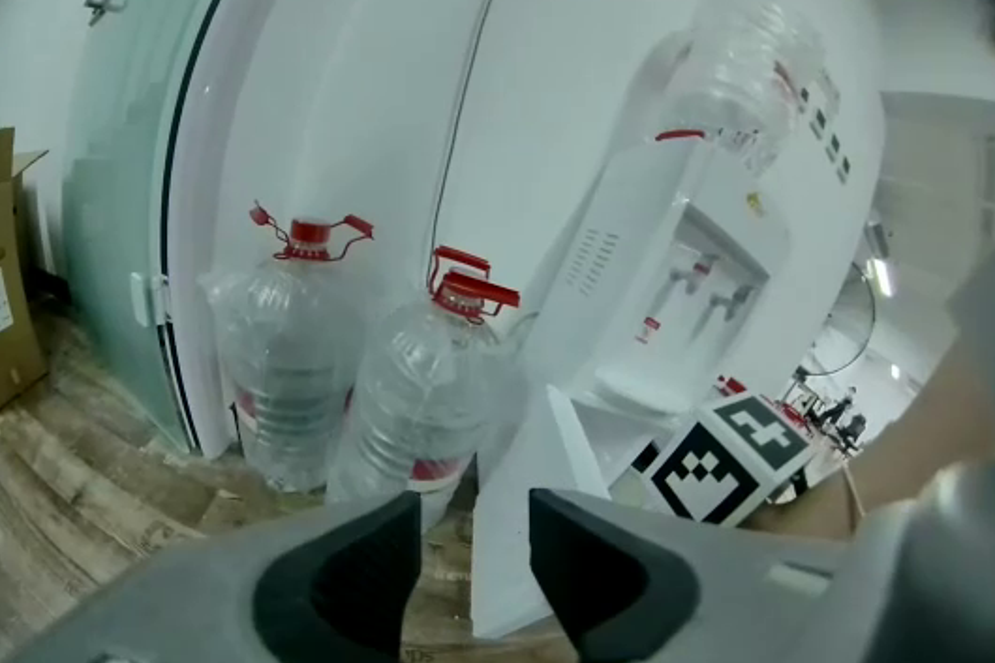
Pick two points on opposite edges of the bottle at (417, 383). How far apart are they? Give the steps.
Actual size ~ 22.3 cm
Opposite edges: (360, 365), (495, 408)
Size in pixels = sqrt((495 - 360)**2 + (408 - 365)**2) = 142 px
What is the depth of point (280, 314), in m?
0.36
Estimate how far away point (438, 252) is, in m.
0.48
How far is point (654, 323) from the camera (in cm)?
43.5
